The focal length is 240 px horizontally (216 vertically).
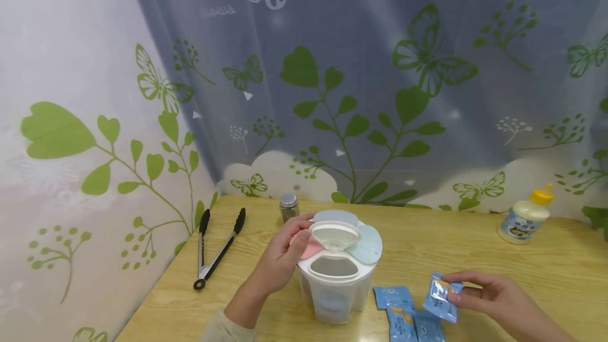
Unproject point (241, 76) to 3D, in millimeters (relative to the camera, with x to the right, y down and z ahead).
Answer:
(-134, -225, 513)

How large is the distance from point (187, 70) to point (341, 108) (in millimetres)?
368

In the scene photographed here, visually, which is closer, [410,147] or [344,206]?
[410,147]

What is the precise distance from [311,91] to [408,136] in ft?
0.776

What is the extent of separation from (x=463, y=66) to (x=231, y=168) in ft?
1.969

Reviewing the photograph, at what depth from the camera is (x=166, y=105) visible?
0.541 m

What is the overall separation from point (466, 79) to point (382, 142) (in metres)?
0.199

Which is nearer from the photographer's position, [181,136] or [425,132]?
[425,132]

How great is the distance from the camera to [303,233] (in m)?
0.345

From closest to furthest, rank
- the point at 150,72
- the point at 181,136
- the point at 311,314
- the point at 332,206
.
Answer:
the point at 311,314 < the point at 150,72 < the point at 181,136 < the point at 332,206

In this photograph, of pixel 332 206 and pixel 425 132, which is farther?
pixel 332 206

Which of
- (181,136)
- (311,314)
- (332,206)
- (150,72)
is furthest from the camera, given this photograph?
(332,206)

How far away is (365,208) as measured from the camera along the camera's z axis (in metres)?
0.688

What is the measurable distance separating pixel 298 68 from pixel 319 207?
16.21 inches

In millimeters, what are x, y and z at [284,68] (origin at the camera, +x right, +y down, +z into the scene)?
(-40, -232, 487)

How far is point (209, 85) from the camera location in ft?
1.812

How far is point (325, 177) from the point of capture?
0.657 m

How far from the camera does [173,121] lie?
1.828 feet

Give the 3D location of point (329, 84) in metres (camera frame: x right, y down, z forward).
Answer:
(0.053, -0.198, 0.493)

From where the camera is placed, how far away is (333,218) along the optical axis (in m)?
0.403

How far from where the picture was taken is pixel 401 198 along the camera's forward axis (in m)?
0.661

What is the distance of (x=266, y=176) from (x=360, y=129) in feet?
0.997

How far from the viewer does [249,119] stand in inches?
22.72
